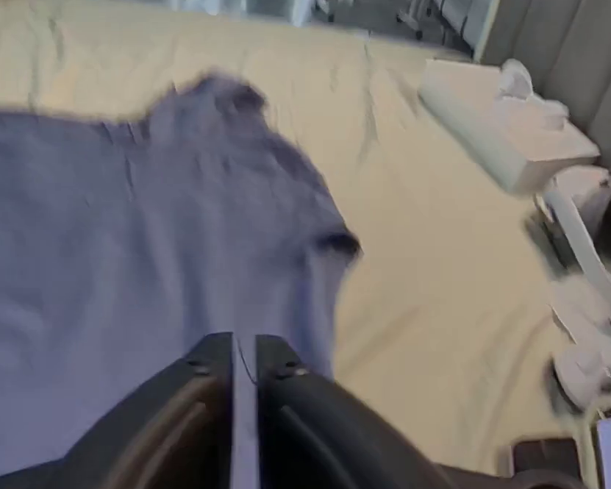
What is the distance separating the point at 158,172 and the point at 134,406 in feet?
1.25

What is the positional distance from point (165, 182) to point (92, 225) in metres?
0.09

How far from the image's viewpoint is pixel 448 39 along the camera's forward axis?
322.1cm

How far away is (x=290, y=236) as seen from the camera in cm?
40.1

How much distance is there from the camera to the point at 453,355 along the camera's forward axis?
0.35 m

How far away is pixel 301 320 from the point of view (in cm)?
33.8

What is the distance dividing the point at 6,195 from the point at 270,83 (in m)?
0.44

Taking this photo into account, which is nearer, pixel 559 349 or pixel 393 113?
pixel 559 349

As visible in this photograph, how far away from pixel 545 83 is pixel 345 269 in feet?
2.19

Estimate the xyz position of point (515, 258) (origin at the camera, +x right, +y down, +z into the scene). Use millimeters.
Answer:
(246, 24, 460)

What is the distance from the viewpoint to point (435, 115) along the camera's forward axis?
0.68 m

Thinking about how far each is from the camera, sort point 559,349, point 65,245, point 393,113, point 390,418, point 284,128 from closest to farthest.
point 390,418
point 65,245
point 559,349
point 284,128
point 393,113

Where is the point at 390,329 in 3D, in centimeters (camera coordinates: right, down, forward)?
(7.2, 7.3, 35.3)

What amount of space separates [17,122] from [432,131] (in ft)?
1.96

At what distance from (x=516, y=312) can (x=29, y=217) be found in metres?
0.48

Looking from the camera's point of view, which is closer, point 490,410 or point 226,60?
point 490,410

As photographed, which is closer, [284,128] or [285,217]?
[285,217]

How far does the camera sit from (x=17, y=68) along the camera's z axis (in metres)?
0.50

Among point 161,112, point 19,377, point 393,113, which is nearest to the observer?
point 19,377

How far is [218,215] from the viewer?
0.40 m

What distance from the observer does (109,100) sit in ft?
1.62

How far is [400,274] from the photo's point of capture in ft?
1.31

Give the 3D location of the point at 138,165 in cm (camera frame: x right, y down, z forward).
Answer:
(-17.8, -8.2, 41.8)
